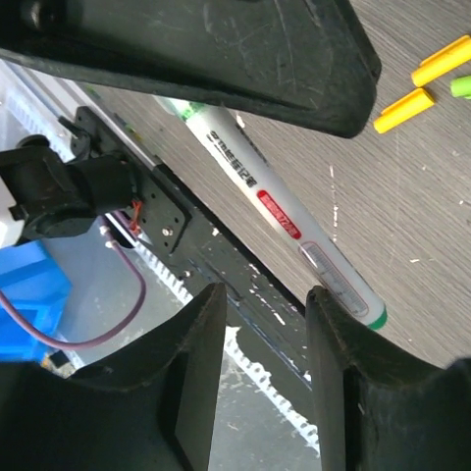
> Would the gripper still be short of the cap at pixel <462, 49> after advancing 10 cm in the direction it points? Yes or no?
Yes
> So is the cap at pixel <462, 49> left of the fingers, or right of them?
Right
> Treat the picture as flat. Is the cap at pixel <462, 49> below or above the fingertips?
Above
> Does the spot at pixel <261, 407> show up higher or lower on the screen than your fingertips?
Lower
